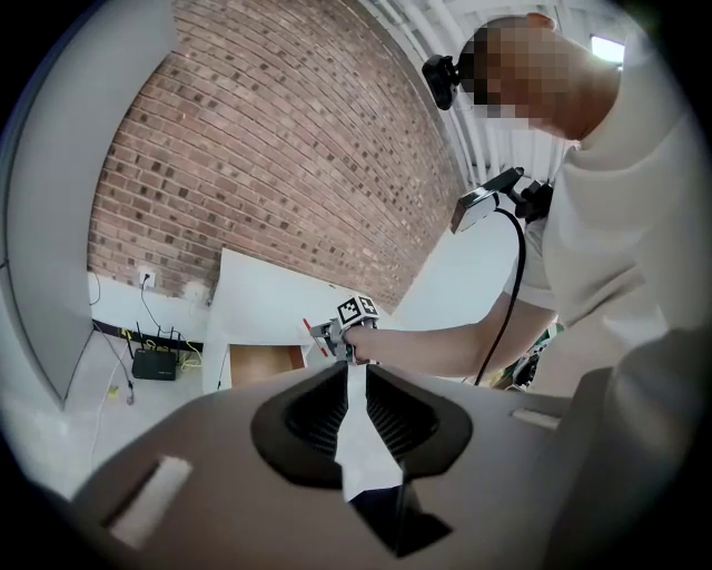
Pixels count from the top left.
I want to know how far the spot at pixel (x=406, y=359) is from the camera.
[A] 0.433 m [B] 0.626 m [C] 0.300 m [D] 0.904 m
C
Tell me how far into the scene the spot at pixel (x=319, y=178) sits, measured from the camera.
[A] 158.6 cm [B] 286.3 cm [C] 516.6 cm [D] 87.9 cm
D
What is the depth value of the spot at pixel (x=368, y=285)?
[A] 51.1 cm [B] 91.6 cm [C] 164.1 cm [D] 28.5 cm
C
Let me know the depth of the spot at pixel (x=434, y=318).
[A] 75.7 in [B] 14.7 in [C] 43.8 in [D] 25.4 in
A
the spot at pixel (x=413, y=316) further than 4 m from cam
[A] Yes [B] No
B
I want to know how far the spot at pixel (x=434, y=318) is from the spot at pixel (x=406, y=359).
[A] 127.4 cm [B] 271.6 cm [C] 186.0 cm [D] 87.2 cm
C
